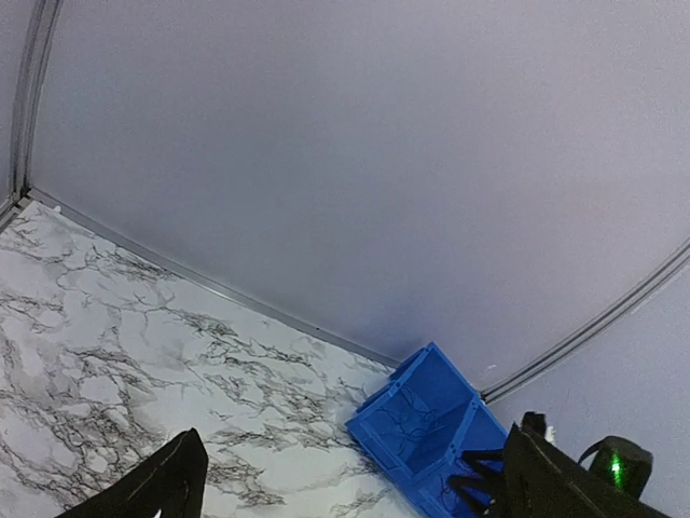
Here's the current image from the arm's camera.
- Tell me the distance between the camera and the surface at (x=474, y=90).
- 16.5 inches.
- What's the depth to the surface at (x=329, y=444)?
- 21.3 inches.
- Is the surface at (x=203, y=405) or is the surface at (x=642, y=377) the farther one from the camera?
- The surface at (x=642, y=377).
- Estimate how far from the lens the surface at (x=486, y=439) is.
- 26.2 inches.
- camera distance: the surface at (x=37, y=264) less than the surface at (x=538, y=465)? (yes/no)
- No.
- what is distance between the surface at (x=642, y=377) and the surface at (x=474, y=90)
- 27.2 inches.
- I'd like to know the distance between the surface at (x=329, y=444) and the surface at (x=486, y=439).
- 13.8 inches.
